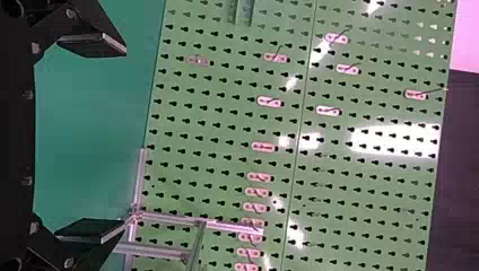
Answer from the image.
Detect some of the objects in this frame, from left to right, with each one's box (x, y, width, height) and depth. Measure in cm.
green pegboard: [143, 0, 312, 271], 81.5 cm
pink pegboard hook: [188, 54, 22, 13], 79.9 cm
pink pegboard hook: [236, 247, 27, 12], 79.6 cm
pink pegboard hook: [238, 234, 25, 10], 79.6 cm
pink pegboard hook: [241, 218, 26, 10], 79.7 cm
pink pegboard hook: [243, 202, 27, 11], 79.9 cm
pink pegboard hook: [245, 187, 26, 11], 79.9 cm
pink pegboard hook: [247, 172, 26, 11], 80.1 cm
pink pegboard hook: [252, 142, 26, 12], 80.4 cm
pink pegboard hook: [258, 96, 26, 12], 80.6 cm
pink pegboard hook: [263, 53, 26, 10], 81.0 cm
pink pegboard hook: [316, 105, 26, 12], 81.6 cm
pink pegboard hook: [325, 33, 24, 12], 82.4 cm
pink pegboard hook: [337, 63, 23, 13], 82.4 cm
pink pegboard hook: [404, 90, 24, 12], 83.4 cm

